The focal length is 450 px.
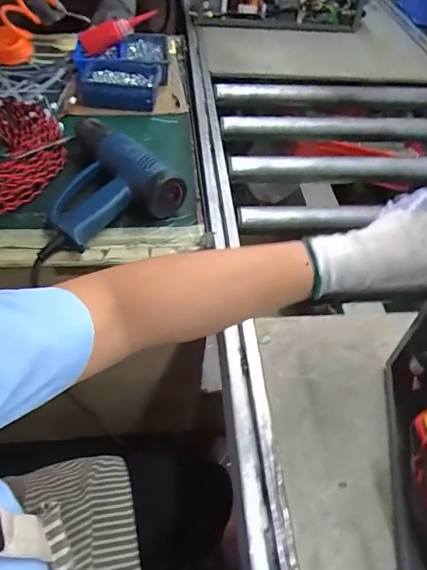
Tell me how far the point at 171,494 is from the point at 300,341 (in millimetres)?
306

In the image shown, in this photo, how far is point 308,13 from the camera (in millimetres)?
1311

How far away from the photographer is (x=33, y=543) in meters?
0.301

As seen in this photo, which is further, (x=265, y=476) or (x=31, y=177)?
(x=31, y=177)

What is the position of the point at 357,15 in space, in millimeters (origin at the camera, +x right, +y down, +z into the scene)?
(428, -803, 1327)

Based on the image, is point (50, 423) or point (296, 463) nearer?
point (296, 463)

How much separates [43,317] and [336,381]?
1.129 feet

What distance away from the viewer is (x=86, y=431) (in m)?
0.965

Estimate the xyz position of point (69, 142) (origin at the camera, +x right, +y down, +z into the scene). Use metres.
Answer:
(-0.250, -0.247, 0.772)

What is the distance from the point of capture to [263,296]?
0.364m

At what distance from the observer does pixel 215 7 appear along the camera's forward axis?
1316 mm

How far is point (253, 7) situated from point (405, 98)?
0.525 metres

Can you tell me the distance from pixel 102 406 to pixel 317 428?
50.8 cm

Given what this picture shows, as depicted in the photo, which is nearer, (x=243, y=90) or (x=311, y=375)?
(x=311, y=375)

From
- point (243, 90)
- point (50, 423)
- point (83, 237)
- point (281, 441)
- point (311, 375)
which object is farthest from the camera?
point (243, 90)

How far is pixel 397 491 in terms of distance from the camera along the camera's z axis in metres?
0.438

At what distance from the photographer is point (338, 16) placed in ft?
4.393

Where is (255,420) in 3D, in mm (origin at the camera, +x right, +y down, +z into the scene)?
(46, 147, 485)

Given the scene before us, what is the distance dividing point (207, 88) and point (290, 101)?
9.81 inches

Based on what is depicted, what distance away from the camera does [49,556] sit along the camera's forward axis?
1.033 ft

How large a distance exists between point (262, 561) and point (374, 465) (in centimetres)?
14.6

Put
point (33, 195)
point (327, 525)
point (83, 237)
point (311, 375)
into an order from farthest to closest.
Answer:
point (33, 195) > point (83, 237) > point (311, 375) > point (327, 525)

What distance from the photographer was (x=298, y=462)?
44.9cm
